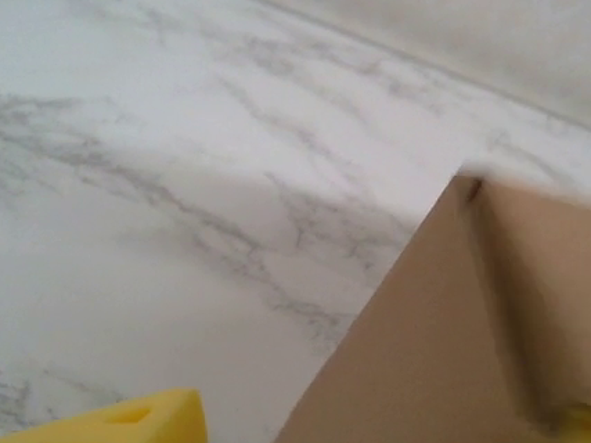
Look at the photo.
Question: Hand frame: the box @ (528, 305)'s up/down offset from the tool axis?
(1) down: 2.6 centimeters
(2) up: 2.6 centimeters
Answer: 2

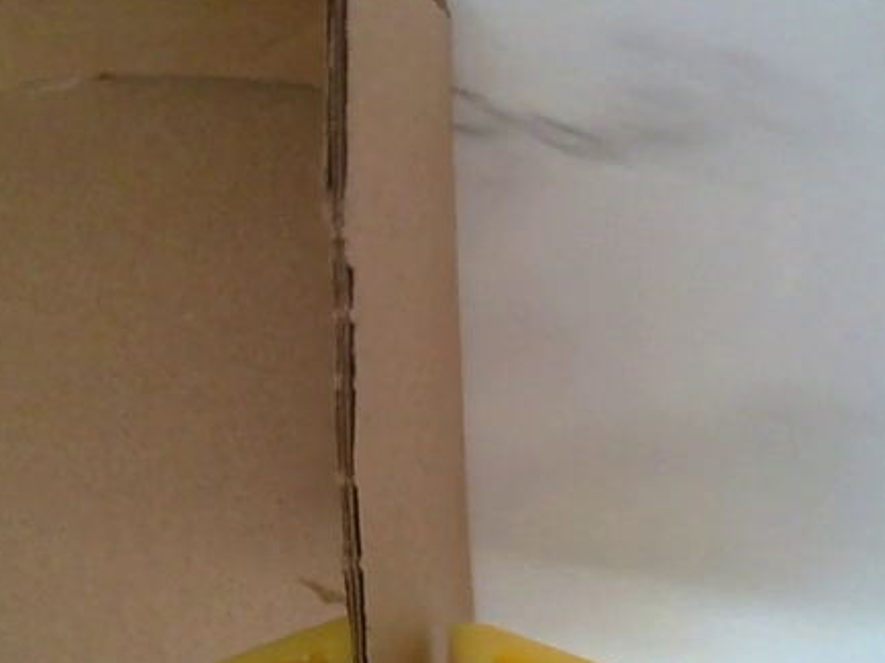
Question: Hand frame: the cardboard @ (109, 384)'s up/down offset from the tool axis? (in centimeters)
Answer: up: 1.6 centimeters

